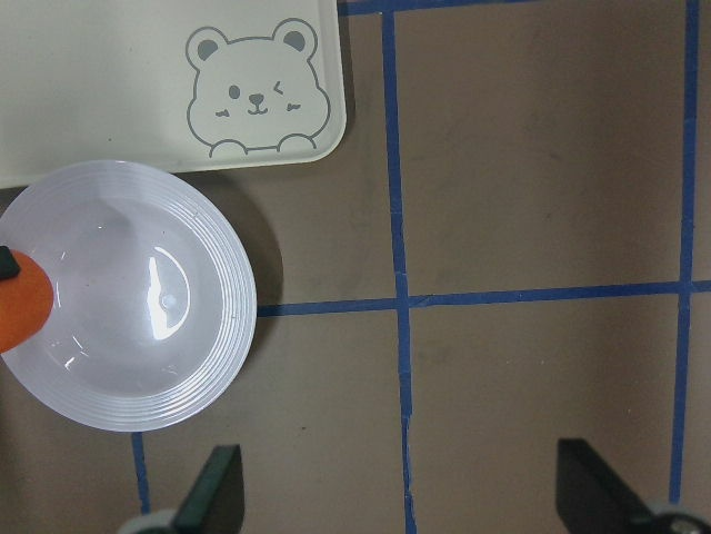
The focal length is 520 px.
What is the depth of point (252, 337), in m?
0.450
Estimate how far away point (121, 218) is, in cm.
42.0
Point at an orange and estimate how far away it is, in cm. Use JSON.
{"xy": [21, 302], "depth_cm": 35.8}
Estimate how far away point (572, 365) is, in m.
0.445
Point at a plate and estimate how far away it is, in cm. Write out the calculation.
Position in the image: (144, 333)
Edge pixels: (128, 162), (128, 432)
Apparent span = 432 - 162 = 270 px
Actual span ≈ 22.3 cm
Depth = focal length · actual span / apparent span = 520 · 22.3 / 270 = 42.9 cm
